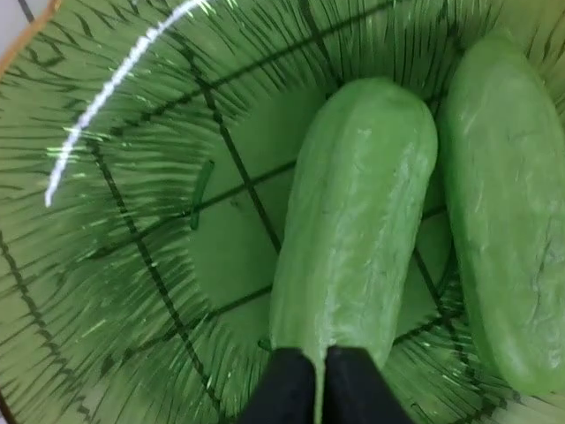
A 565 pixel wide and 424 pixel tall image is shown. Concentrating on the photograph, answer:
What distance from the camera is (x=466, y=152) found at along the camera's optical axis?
270mm

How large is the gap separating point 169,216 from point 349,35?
0.313 feet

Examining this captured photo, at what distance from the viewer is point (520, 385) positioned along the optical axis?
0.898 feet

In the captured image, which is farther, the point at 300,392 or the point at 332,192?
the point at 332,192

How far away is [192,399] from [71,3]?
0.490ft

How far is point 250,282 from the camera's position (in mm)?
302

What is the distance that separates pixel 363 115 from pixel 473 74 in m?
0.044

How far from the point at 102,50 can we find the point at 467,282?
15.1cm

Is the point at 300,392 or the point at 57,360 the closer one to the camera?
the point at 300,392

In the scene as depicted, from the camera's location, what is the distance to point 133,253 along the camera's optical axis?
11.83 inches

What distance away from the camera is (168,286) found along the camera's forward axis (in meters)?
0.302

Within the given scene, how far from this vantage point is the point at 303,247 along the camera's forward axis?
27.0cm

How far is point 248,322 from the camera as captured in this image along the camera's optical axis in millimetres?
303

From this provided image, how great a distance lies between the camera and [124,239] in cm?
30.0

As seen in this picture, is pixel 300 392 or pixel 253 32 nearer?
pixel 300 392

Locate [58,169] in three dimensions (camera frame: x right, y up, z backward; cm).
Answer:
(-8.0, 1.5, -28.8)

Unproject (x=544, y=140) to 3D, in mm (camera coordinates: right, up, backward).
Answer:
(88, 24, -265)

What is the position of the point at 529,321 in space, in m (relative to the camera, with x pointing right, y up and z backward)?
(0.083, -0.037, -0.267)

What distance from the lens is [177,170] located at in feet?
0.981

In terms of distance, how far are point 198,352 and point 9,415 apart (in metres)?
0.069

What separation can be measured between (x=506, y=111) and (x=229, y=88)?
3.94 inches
